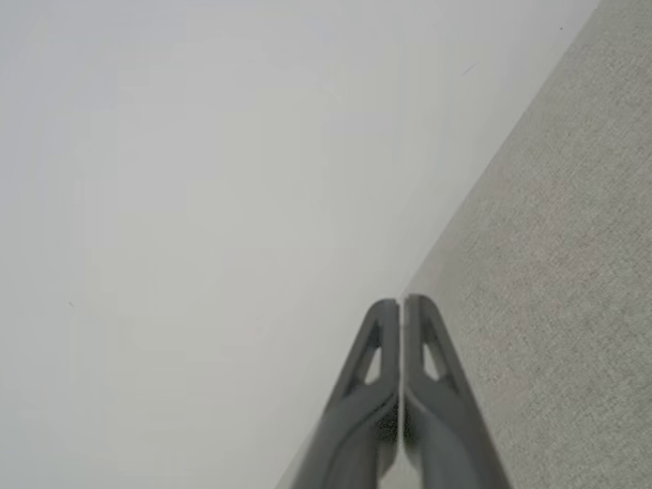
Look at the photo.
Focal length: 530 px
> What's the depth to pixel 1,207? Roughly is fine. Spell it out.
Sixty-five centimetres
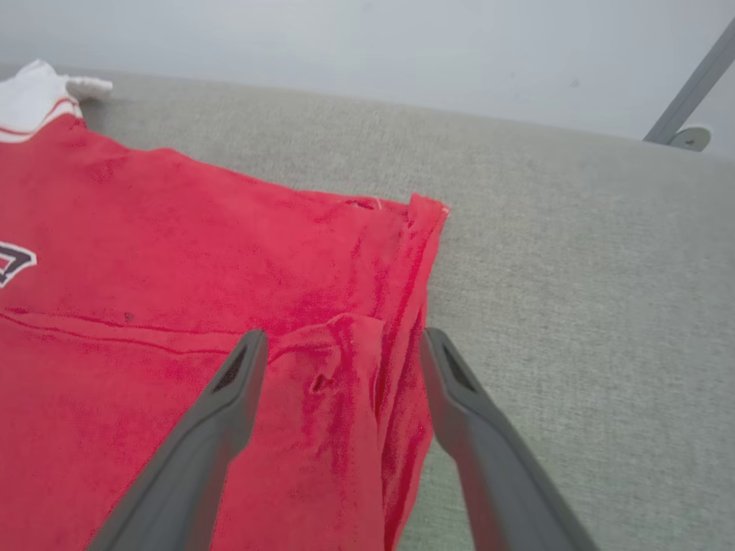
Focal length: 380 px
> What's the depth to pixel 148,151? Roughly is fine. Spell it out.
Twenty-three centimetres
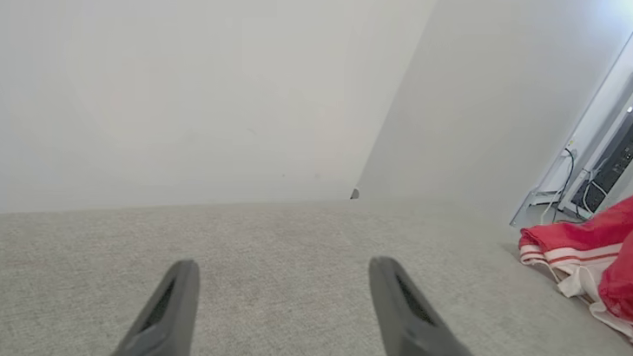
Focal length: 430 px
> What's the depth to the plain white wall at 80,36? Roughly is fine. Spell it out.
Thirty-five centimetres
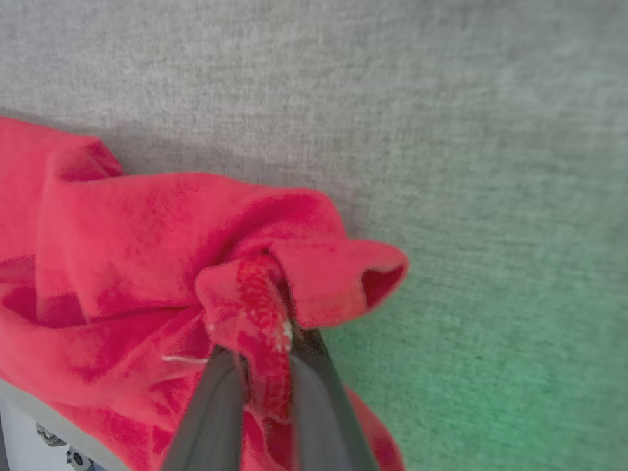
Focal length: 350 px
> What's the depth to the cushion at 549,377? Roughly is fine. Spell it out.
Eight centimetres
